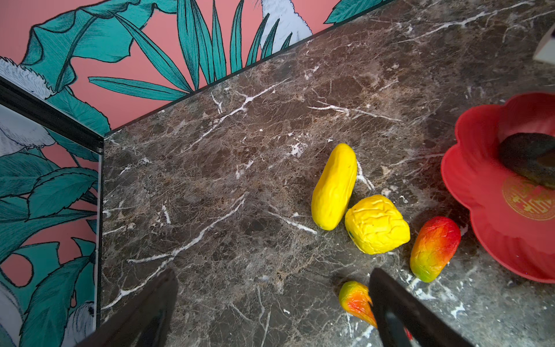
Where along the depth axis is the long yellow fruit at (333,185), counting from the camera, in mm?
270 mm.
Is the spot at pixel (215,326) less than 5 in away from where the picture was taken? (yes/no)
No.
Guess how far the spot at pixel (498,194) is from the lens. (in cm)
27.2 cm.
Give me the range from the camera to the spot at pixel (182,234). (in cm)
34.0 cm.
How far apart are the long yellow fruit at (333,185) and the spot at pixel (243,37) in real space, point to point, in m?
0.387 m.
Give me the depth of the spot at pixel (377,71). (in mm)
401 mm.
